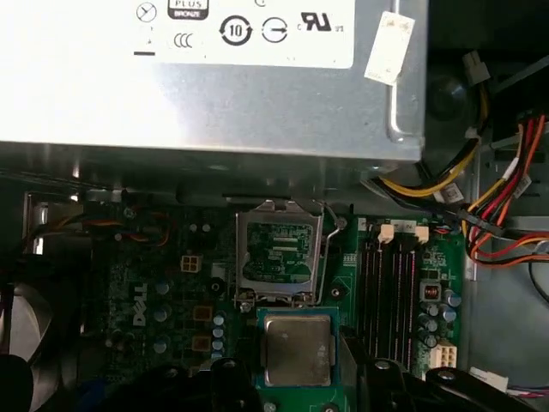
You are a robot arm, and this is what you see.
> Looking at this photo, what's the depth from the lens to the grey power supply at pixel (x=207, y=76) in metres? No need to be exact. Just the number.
0.07
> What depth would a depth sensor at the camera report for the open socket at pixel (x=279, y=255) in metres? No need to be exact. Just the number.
0.21
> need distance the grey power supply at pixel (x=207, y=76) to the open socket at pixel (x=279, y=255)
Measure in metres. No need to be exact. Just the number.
0.15
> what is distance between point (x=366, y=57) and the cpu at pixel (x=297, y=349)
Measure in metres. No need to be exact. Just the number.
0.13
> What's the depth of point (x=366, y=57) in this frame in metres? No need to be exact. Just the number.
0.07
